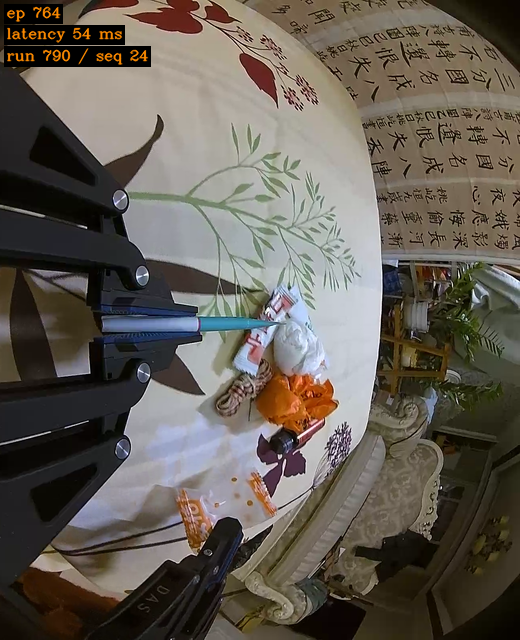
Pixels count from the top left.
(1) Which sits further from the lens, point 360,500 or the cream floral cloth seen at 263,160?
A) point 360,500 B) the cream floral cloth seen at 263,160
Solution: A) point 360,500
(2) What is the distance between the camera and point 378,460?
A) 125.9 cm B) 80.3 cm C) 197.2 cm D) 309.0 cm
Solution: A) 125.9 cm
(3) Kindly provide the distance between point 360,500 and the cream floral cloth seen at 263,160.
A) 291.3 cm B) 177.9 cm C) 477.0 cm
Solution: B) 177.9 cm
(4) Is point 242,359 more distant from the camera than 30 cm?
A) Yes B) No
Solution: B) No
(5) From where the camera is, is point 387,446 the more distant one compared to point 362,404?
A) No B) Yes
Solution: B) Yes
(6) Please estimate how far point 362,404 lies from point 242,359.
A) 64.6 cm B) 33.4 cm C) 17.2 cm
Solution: B) 33.4 cm
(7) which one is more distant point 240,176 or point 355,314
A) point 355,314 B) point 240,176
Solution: A) point 355,314
